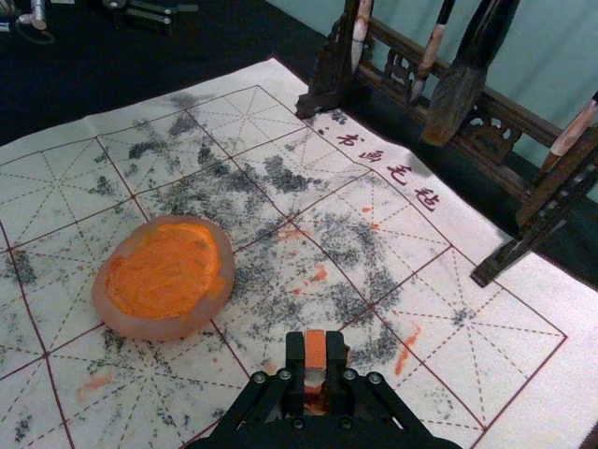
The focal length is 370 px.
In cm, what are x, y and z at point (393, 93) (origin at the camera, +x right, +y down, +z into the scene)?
(9.2, -12.5, 34.8)

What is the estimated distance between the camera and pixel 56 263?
0.907 ft

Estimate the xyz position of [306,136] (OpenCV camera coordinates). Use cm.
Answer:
(1.1, -9.5, 39.5)

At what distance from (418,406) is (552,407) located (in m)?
0.086

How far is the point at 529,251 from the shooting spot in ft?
1.008

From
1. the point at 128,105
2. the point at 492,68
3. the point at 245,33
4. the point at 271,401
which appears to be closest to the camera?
the point at 271,401

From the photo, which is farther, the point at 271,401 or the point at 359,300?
the point at 359,300

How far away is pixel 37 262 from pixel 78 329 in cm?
7.0

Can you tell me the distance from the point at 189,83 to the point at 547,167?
38.4cm

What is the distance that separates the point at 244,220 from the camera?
1.036 ft

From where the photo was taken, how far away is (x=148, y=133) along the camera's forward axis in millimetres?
383

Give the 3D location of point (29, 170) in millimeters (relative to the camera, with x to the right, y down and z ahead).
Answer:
(-245, -49, 334)

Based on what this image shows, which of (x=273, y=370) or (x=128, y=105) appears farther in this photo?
(x=128, y=105)

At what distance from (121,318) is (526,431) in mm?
262

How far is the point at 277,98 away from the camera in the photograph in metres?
0.437

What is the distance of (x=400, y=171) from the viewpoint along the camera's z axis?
1.158 feet

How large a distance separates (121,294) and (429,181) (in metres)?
0.280

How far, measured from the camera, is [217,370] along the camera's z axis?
0.235 metres

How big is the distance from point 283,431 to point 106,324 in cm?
20.1

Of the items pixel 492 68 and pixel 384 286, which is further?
pixel 492 68

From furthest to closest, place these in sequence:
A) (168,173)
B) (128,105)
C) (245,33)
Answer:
(245,33) → (128,105) → (168,173)

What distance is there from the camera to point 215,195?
333mm

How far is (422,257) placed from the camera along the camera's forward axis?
298 millimetres
